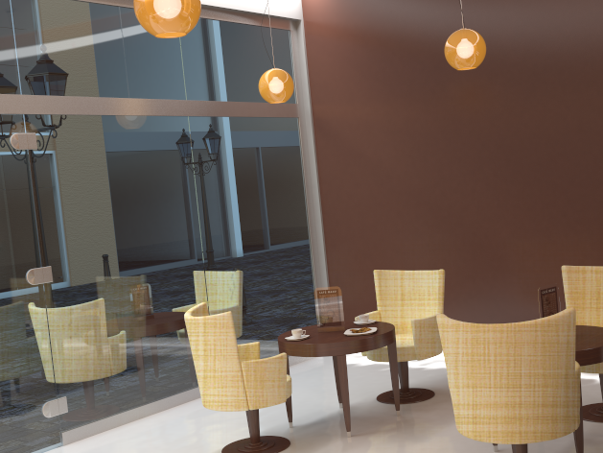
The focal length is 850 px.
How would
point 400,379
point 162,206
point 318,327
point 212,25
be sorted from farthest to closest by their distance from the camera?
point 212,25 > point 162,206 > point 400,379 > point 318,327

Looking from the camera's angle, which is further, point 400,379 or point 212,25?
point 212,25

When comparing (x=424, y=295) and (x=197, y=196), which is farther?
(x=197, y=196)

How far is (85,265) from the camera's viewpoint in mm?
6775

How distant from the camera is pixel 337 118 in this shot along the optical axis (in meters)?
8.71

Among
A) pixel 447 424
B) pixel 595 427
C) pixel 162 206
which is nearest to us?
pixel 595 427

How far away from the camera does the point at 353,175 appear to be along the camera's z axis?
28.4ft

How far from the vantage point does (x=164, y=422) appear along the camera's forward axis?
6890 millimetres

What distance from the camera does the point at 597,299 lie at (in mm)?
6082

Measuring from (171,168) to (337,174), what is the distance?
198cm

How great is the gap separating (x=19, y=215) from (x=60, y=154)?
593mm

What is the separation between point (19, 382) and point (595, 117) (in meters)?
4.92

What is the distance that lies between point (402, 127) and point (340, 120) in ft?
2.46

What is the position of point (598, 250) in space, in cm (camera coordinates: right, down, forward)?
(247, 20, 694)

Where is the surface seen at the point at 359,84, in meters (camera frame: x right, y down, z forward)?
(0.58, -1.42, 8.50)

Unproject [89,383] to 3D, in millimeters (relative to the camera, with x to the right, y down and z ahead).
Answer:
(-1651, 1226, 6749)

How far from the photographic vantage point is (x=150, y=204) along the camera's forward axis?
24.0 feet

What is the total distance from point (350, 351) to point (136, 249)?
2.24 m

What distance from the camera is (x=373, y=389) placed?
724 centimetres

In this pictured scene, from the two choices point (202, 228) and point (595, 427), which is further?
point (202, 228)

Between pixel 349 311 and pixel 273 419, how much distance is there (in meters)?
2.43

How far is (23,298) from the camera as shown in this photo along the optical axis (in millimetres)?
6348

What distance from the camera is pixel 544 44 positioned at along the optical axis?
7.13 meters
